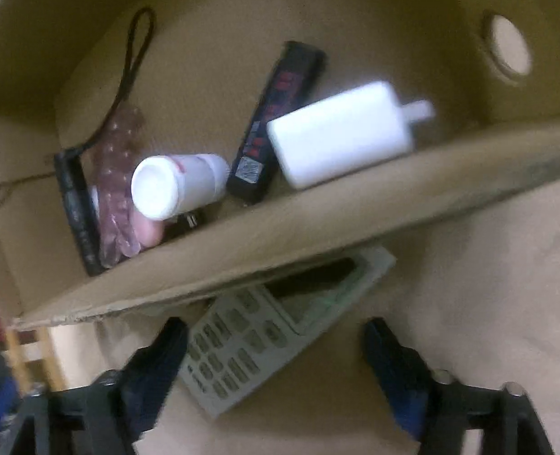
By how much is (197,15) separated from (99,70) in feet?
0.29

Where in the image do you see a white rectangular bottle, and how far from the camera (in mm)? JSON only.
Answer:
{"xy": [339, 134], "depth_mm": 79}

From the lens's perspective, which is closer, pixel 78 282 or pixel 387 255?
pixel 387 255

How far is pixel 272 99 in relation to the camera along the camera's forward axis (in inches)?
4.42

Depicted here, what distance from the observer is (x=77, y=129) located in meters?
0.17

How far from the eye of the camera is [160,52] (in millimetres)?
131

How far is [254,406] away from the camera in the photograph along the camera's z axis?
11.9cm

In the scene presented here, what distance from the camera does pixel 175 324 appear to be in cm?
9.7

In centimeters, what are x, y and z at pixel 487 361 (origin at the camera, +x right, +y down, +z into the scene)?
(8.5, 5.2, 8.0)

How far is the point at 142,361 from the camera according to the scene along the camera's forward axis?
2.95 inches

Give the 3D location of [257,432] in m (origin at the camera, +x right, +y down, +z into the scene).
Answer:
(-0.012, 0.107, 0.117)

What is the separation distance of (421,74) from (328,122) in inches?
2.28

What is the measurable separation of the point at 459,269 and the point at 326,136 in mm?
70

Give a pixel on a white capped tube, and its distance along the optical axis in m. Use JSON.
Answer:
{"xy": [176, 184], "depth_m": 0.098}

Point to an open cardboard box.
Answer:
(326,225)

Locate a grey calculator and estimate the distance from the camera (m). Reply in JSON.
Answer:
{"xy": [262, 333], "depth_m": 0.119}

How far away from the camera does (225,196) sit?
13.1 cm

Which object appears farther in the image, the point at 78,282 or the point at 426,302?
the point at 78,282

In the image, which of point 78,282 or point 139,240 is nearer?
point 139,240

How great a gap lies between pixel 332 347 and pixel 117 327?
0.496 feet

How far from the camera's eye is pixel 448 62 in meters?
0.09
